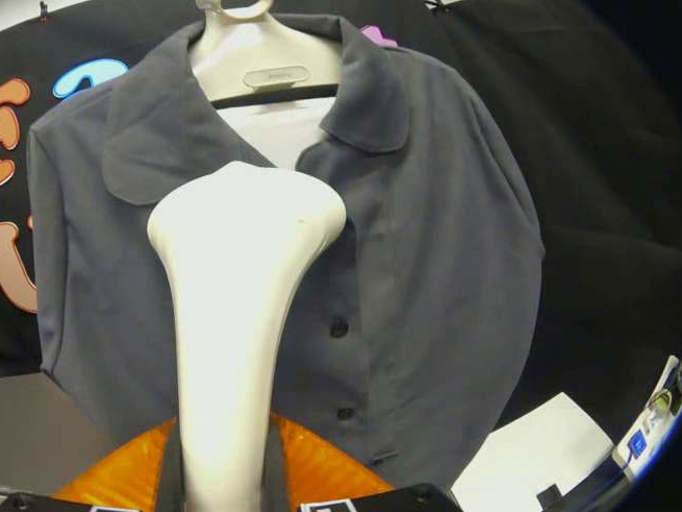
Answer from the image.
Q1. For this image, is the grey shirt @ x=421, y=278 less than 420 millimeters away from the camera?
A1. Yes

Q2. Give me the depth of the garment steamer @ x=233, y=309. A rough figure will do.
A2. Approximately 11 centimeters.

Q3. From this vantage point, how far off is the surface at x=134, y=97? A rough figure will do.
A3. About 18 centimeters from the camera.

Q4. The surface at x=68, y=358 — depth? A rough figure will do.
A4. Its depth is about 17 centimeters.

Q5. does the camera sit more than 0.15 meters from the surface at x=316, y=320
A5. Yes

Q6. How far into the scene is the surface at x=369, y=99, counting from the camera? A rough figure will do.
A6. 23 centimeters, roughly.

